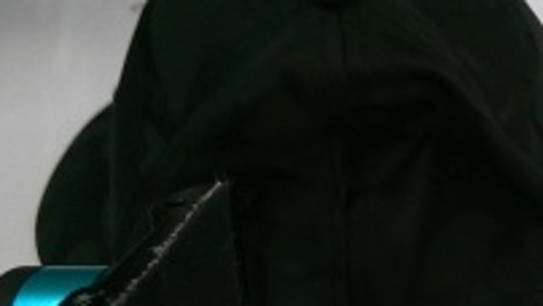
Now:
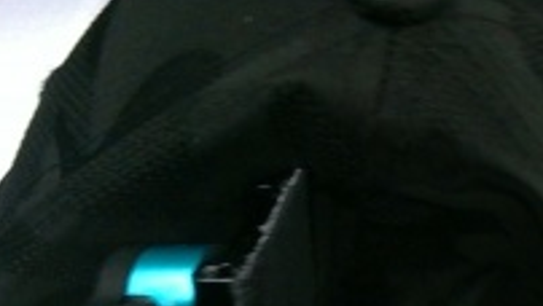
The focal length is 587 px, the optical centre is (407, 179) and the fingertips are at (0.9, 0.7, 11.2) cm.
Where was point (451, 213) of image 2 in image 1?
[403, 111]
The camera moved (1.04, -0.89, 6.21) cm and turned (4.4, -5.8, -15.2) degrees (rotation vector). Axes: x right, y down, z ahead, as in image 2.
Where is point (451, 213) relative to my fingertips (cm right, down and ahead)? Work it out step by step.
Match in image 1: (403, 111)
Lens distortion: small
Corrected for the turn = (403, 111) rotated by (-4.4, 5.8, 15.2) degrees = (474, 165)
Disparity in y = 165 − 213 = -48 px
Pixels from centre = 165 − 179 = -14 px
Depth = (focal length × move down − pixels from centre × move ahead) ÷ disparity = (587 × (-0.89) − (-14) × 6.21) ÷ (-48) = (-522.43 − (-86.94)) ÷ (-48) = -435.49 ÷ (-48) = 9.1 cm
Right of the camera = (x − centre x) × depth ÷ focal length = (451 − 407) × 9.1 ÷ 587 = 0.7 cm
Down from the camera = (y − centre y) × depth ÷ focal length = (213 − 179) × 9.1 ÷ 587 = 0.5 cm
From the fingertips = (right, down, depth) − fingertips = (0.7, 0.5, 9.1) − (0.9, 0.7, 11.2) = (-0.2, -0.2, -2.1) cm
Between the fingers? yes
